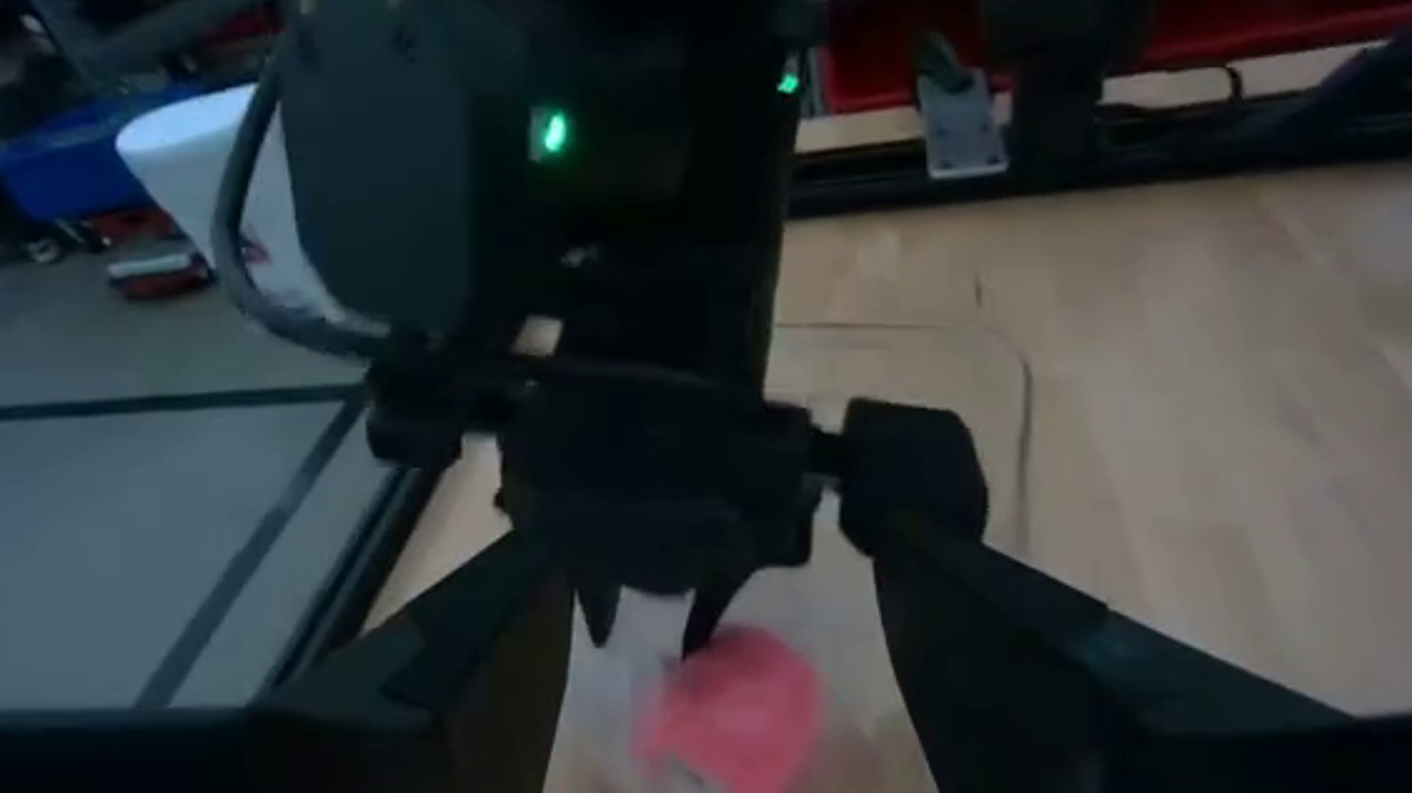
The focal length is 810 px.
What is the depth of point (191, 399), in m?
2.150
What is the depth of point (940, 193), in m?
0.561
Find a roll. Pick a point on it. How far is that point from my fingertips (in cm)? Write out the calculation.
Where the fingertips would meet: at (726, 546), depth: about 11.0 cm
Roll: at (727, 716), depth: about 26.8 cm
Ahead = object depth - fingertip depth = 26.8 - 11.0 = 15.8 cm
Right of the fingertips: about 1.5 cm
Down from the fingertips: about 8.4 cm
Straight-line distance = sqrt(ahead^2 + right^2 + down^2) = sqrt(15.8^2 + 1.5^2 + 8.4^2) = 18.0 cm
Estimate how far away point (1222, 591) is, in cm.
30.9
